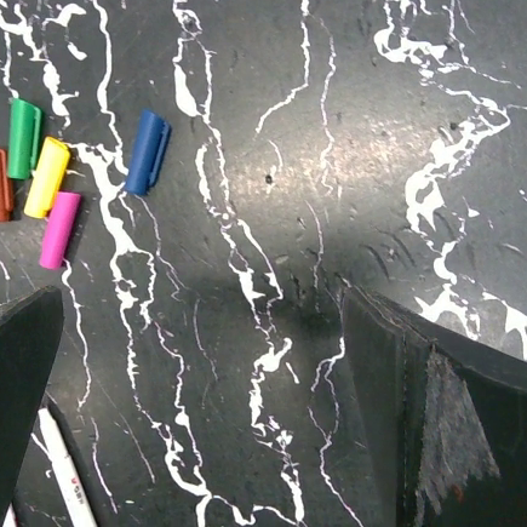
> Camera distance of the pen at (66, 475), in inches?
10.0 inches
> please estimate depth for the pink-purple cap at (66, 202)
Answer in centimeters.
24.4 centimeters
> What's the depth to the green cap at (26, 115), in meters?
0.246 meters
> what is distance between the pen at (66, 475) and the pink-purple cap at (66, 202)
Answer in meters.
0.146 meters
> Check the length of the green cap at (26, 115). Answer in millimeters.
40 millimeters
